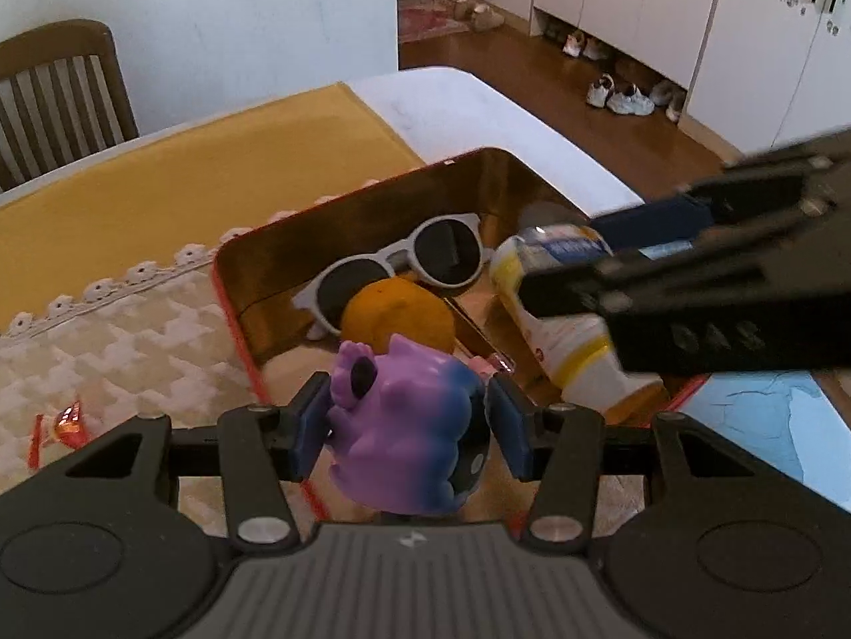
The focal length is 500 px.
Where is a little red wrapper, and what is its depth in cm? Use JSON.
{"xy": [63, 419], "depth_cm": 20.6}
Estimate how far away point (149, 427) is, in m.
0.09
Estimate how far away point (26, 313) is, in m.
0.28
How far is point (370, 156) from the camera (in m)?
0.39
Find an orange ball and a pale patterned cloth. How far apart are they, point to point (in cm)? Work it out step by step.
Orange ball: at (396, 317), depth: about 21.2 cm
Pale patterned cloth: at (82, 353), depth: about 25.8 cm
Gap in the image plane: about 20.0 cm
Depth gap = 25.8 - 21.2 = 4.6 cm
Straight-line distance = sqrt(gap in the image plane^2 + depth gap^2) = sqrt(20.0^2 + 4.6^2) = 20.5 cm
